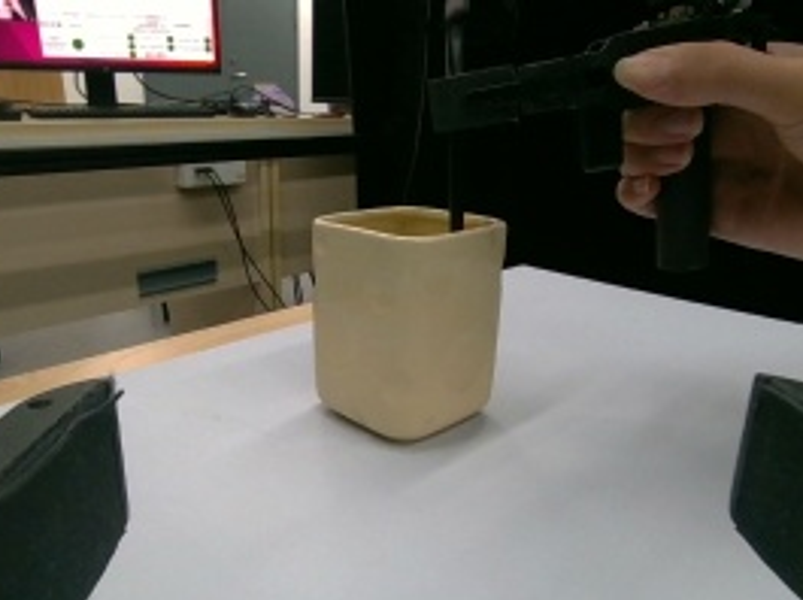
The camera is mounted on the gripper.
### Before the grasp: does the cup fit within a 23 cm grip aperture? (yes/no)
yes

